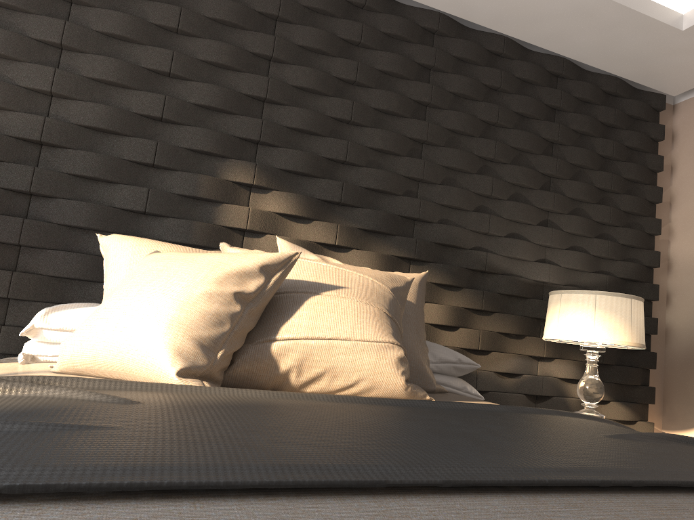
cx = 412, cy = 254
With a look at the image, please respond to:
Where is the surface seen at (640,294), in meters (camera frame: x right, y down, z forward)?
(1.34, 0.24, 3.49)

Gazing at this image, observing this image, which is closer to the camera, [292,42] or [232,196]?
[232,196]

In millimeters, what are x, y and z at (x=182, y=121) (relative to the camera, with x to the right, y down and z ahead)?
(-961, -555, 2494)

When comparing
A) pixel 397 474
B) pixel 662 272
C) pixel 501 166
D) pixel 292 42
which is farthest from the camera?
pixel 662 272

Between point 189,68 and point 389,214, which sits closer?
point 189,68

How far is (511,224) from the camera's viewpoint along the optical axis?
3166mm

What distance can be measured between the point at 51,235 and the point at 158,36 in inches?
36.6

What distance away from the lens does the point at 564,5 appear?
2.92 metres

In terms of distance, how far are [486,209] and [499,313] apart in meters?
0.55

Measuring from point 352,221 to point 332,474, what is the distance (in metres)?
2.15

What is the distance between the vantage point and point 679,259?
11.9 ft

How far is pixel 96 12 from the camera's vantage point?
2405mm

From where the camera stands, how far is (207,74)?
257cm

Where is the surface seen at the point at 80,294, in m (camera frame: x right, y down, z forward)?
(-1.28, 0.16, 2.29)

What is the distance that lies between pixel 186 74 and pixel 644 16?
2.18 m

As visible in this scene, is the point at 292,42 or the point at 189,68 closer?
the point at 189,68

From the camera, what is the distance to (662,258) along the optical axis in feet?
12.1

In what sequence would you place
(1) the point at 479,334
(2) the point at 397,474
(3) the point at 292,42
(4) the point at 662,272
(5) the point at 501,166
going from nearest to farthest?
1. (2) the point at 397,474
2. (3) the point at 292,42
3. (1) the point at 479,334
4. (5) the point at 501,166
5. (4) the point at 662,272

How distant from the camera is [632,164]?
11.6 feet

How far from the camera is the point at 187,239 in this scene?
2.44 metres

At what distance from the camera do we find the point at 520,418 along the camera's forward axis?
52.3 inches

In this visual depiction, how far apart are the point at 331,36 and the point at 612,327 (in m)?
1.85

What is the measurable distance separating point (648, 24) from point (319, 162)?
180 cm
